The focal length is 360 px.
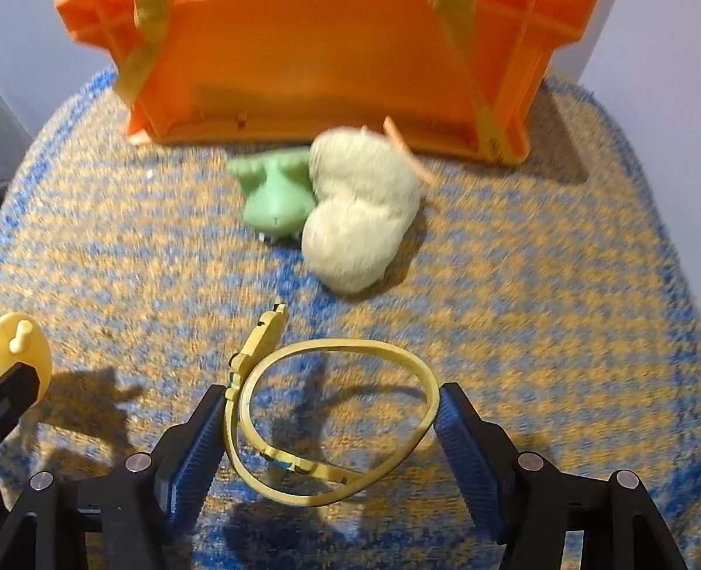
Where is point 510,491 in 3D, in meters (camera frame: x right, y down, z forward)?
(0.037, 0.046, 0.066)

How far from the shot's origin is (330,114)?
221 mm

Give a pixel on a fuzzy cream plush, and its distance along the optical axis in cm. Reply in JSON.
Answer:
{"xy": [358, 211], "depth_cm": 18.1}

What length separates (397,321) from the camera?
7.55 inches

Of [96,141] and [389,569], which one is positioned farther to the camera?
[96,141]

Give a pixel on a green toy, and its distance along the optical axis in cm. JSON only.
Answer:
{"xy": [276, 194], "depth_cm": 19.2}

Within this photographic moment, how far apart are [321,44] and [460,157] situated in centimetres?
12.6

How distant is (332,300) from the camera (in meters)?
0.197

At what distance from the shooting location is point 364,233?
18.1 cm

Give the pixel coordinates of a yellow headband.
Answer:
(422, 381)

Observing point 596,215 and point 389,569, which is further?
point 596,215

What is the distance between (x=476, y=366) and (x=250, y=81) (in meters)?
0.213

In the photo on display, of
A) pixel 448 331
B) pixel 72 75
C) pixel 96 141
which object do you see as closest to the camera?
pixel 448 331

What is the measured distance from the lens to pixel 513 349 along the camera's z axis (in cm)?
18.4

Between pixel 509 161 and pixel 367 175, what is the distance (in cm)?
12.5

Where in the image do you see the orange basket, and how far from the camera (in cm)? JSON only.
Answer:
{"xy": [317, 41], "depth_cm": 16.2}

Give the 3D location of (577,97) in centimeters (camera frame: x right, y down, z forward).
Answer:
(25.0, -20.4, 29.4)

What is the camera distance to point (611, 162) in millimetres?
253

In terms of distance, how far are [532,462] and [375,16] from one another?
0.194 metres

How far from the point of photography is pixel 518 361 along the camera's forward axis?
18.1 centimetres

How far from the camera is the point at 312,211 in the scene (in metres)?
0.191
